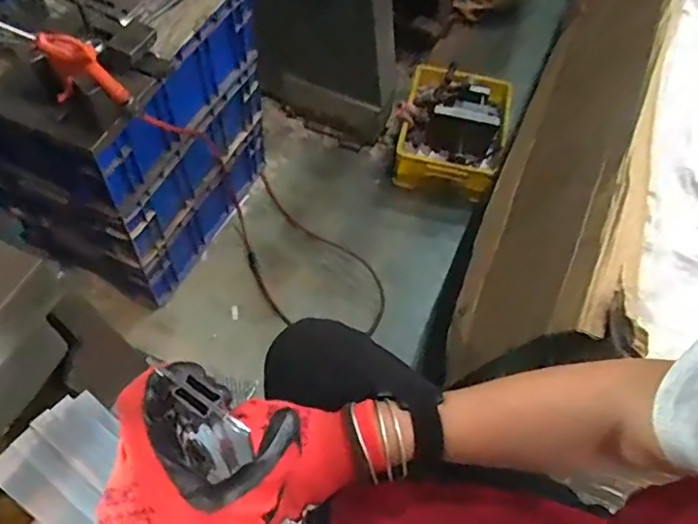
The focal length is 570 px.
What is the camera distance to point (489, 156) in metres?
1.369

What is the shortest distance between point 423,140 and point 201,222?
57.9cm

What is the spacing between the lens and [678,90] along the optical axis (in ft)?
2.628

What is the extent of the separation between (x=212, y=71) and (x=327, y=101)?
0.447 meters

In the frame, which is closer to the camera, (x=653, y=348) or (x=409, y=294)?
(x=653, y=348)

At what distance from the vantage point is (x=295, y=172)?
4.816 feet

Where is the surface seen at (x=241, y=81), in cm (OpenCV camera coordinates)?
(-21.4, -35.8, 112.4)

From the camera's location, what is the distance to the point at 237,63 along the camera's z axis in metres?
1.085

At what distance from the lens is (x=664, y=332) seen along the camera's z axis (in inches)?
20.61

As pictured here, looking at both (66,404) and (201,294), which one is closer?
(66,404)

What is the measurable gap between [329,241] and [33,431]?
2.690ft

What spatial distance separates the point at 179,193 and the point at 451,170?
62.6 centimetres

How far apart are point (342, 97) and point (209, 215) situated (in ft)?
1.458

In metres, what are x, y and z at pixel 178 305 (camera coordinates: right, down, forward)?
(-0.365, 0.093, 1.208)

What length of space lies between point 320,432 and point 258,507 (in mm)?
138

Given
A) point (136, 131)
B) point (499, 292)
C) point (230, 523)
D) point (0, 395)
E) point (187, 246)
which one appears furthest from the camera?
point (187, 246)

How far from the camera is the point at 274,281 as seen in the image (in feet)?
4.172

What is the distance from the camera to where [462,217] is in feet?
4.478

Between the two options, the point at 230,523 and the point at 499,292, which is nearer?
the point at 230,523

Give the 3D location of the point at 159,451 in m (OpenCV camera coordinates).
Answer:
(-0.096, 0.096, 0.285)

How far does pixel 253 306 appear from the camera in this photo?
121.4cm

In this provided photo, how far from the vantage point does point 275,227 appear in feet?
4.270

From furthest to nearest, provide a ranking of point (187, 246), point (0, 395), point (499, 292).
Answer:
1. point (187, 246)
2. point (499, 292)
3. point (0, 395)
